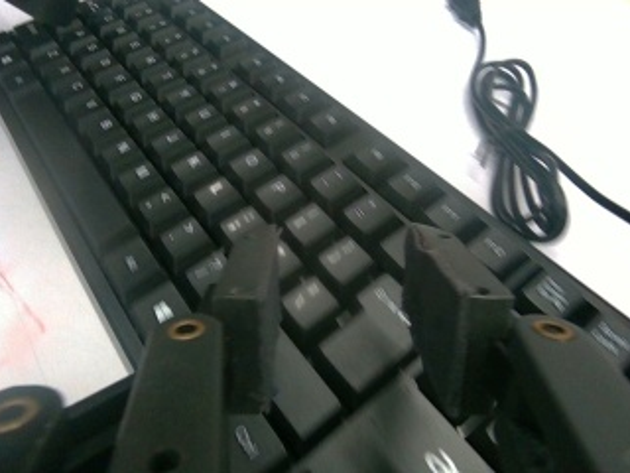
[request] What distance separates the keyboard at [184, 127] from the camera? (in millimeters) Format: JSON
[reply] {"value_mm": 190}
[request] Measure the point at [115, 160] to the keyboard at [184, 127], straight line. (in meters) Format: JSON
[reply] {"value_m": 0.034}
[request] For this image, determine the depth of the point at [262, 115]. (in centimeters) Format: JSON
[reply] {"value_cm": 18.7}
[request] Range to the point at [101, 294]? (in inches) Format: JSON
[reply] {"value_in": 5.7}
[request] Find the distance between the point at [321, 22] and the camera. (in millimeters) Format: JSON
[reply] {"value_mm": 275}
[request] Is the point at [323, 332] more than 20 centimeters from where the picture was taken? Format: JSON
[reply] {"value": false}
